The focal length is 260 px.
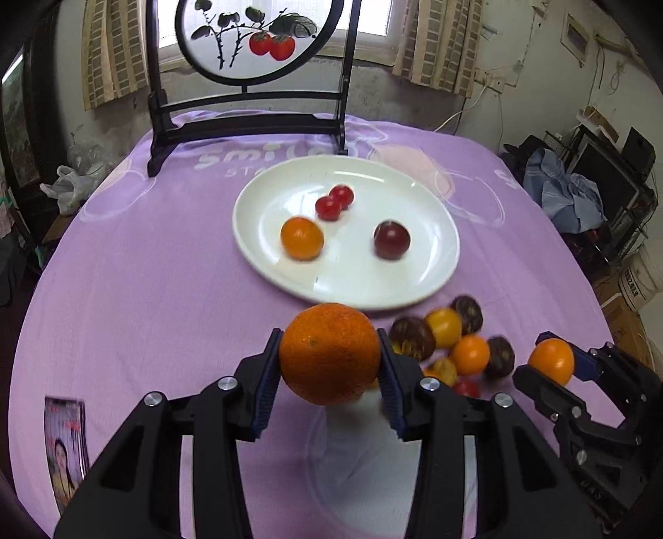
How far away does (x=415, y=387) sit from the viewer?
74 millimetres

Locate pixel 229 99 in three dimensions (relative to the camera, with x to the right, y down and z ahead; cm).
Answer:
(-16.9, -29.8, 33.9)

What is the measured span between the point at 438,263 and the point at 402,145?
30.7 cm

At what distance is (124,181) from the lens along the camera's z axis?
323 millimetres

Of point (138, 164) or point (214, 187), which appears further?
point (138, 164)

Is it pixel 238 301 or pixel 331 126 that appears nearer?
pixel 238 301

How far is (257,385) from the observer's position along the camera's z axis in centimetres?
7.8

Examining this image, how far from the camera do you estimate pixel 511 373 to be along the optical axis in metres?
0.200

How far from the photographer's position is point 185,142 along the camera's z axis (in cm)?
42.3

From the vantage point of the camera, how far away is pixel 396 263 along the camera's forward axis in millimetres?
267

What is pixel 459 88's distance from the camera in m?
0.682

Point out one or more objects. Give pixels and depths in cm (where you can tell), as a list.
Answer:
- purple cloth (157,290): 22.0 cm
- dark wooden stand (248,120): 38.4 cm
- printed photo card (66,452)
- white plate (422,285)
- round painted screen (252,37)
- dark red plum (392,239): 24.7 cm

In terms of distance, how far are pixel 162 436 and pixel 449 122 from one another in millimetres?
1291

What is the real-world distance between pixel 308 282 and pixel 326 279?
1.9cm

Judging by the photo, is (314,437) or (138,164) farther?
(138,164)

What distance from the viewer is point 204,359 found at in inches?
7.44

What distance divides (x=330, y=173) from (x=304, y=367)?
0.311 m

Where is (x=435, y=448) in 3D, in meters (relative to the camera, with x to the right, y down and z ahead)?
(0.027, 0.044, 0.049)
